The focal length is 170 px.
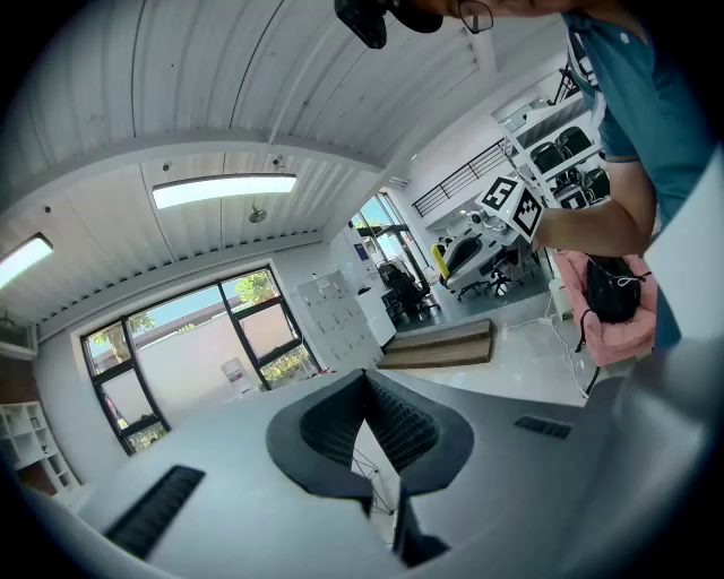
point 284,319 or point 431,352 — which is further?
point 284,319

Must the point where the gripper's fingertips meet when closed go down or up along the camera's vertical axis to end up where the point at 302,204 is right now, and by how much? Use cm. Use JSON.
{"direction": "up", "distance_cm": 158.9}

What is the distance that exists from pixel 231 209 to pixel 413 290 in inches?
167.71

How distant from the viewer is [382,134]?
2.10 meters

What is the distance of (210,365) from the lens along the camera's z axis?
2351 mm

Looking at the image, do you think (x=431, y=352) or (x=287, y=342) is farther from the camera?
(x=287, y=342)

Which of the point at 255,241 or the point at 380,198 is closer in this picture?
the point at 255,241

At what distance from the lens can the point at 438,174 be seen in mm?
7646

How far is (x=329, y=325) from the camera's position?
316.8cm

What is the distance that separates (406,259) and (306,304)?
18.068 feet

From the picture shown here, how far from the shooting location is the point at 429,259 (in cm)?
846.4

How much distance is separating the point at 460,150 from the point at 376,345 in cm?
953.4

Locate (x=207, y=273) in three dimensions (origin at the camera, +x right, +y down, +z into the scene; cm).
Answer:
(-286.4, -23.6, 251.1)

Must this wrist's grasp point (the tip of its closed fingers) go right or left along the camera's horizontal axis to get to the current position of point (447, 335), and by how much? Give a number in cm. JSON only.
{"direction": "right", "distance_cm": 150.8}

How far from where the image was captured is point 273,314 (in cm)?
338.5

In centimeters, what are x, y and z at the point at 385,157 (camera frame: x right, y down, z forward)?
(37.9, -221.2, 253.3)

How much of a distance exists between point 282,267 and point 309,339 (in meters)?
1.68

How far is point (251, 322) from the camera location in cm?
305.5

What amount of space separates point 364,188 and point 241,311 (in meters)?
3.41

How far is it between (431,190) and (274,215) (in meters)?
8.58

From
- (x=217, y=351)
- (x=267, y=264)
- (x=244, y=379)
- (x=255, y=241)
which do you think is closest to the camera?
(x=244, y=379)

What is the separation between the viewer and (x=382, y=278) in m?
5.41

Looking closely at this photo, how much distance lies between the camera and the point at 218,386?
90.96 inches

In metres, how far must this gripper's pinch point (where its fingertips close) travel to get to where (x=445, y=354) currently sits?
2.95

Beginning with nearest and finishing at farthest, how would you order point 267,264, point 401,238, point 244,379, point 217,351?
point 244,379 → point 217,351 → point 267,264 → point 401,238

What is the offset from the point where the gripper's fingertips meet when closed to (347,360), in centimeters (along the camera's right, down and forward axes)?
(-30.2, 138.1, 302.3)

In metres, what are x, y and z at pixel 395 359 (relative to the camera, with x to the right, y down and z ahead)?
(0.651, 1.483, 3.270)
